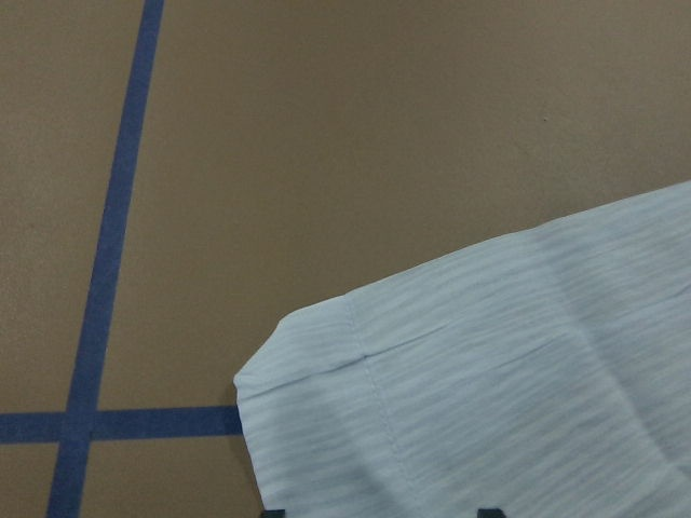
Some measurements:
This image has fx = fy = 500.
Let me know whether the spot at pixel (242,281) is farther from the camera than 0.45 m. Return JSON.

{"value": false}

Quick one: depth of the spot at pixel (262,413)? In m, please. Return JSON.

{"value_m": 0.172}

How far does the camera sit from the spot at pixel (625,410)? In m, please. Return JSON.

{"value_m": 0.184}

